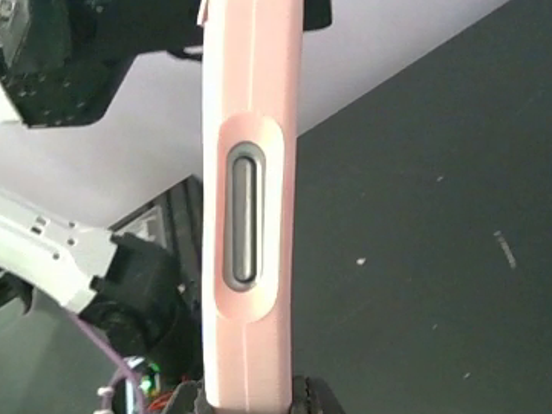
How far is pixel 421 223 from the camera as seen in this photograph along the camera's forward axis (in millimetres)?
570

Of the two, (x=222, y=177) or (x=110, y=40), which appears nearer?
(x=222, y=177)

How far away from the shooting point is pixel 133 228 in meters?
0.83

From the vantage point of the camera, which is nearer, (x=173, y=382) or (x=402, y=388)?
(x=402, y=388)

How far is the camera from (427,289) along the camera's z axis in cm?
51.7

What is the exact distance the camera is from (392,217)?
1.952 ft

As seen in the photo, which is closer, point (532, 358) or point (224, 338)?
point (224, 338)

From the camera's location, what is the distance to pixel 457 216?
0.55 meters

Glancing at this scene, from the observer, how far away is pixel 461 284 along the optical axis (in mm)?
503

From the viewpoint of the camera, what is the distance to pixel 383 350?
19.63 inches

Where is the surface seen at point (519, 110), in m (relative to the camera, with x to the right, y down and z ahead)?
(0.238, -0.095, 0.603)

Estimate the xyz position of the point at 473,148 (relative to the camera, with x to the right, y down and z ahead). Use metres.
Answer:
(0.192, -0.057, 0.599)

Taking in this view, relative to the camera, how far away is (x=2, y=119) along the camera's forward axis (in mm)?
342

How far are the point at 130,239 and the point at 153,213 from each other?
0.31m

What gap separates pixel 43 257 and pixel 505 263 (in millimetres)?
372

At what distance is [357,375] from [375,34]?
470mm

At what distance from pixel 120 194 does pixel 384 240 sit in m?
0.42
